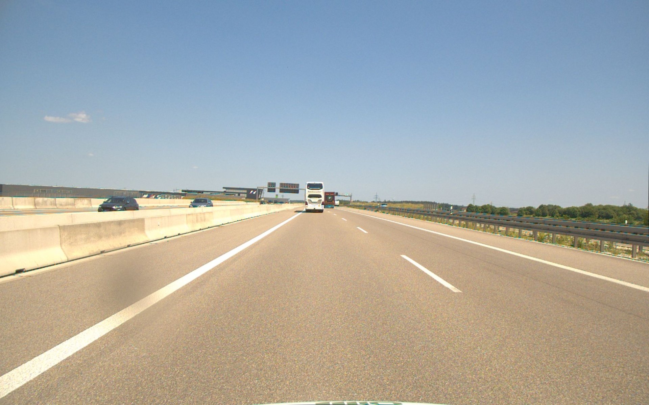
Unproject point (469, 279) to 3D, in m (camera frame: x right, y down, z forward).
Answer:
(2.78, 1.53, 10.86)

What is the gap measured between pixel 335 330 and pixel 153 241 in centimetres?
1412

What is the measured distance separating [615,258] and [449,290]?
8998mm

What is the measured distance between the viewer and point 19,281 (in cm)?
979

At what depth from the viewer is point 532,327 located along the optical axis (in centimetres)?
684

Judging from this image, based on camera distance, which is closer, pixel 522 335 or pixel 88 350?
pixel 88 350

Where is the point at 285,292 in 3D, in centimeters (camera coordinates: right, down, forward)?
(-74, 148, 909)

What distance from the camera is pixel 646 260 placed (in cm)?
1606

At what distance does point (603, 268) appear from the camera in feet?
43.8

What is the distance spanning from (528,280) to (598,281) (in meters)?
1.42

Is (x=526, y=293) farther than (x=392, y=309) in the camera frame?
Yes

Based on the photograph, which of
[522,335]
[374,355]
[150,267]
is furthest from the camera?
[150,267]

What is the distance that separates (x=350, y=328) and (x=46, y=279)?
6.47 meters

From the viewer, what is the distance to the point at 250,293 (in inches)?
352

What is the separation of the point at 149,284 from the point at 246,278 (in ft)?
5.98

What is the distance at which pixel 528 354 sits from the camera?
5.52 meters

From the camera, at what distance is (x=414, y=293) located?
29.8ft

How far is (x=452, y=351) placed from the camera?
18.5ft

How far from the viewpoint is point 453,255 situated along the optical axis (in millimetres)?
15843

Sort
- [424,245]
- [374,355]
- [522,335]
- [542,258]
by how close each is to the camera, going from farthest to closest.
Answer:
[424,245], [542,258], [522,335], [374,355]

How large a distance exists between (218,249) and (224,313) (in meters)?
9.58

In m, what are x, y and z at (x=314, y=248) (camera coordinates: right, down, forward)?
(-0.48, 1.51, 17.35)

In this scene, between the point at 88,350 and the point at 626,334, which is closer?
the point at 88,350
